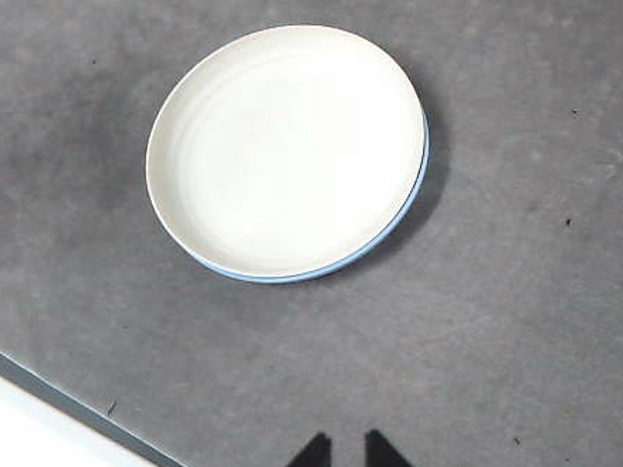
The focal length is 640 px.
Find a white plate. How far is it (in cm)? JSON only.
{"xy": [287, 151], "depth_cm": 47.8}
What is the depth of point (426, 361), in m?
0.404
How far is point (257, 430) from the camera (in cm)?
41.0
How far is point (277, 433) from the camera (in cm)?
40.7
